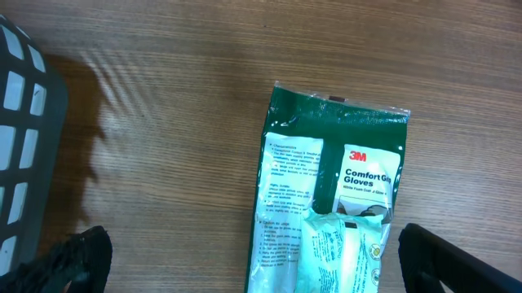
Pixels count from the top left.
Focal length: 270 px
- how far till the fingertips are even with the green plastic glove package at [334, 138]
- 143mm
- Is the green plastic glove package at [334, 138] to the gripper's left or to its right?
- right
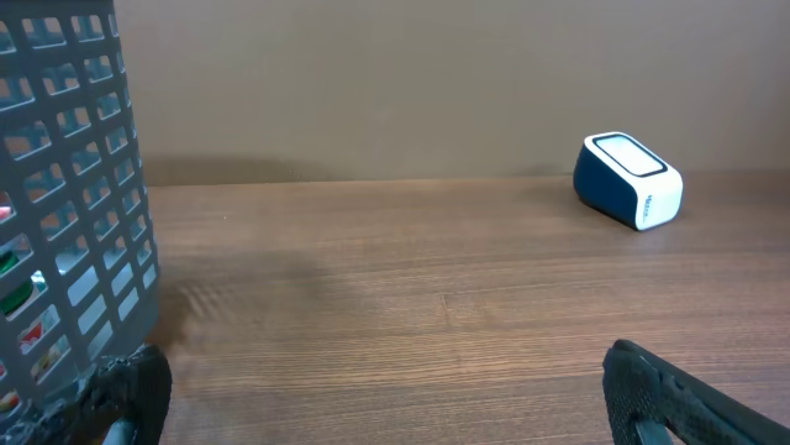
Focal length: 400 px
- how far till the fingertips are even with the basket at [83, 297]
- 127mm
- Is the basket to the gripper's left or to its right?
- left
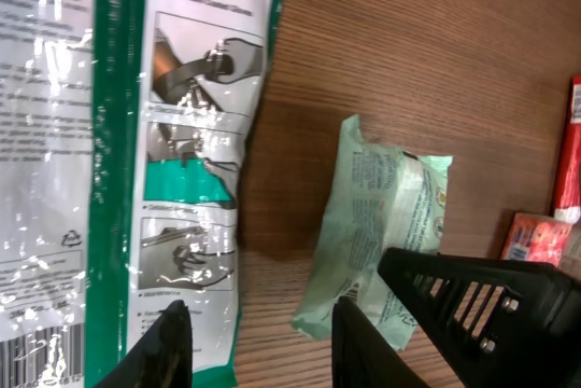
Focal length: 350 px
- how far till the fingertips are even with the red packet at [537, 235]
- 187mm
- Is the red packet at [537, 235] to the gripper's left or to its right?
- right
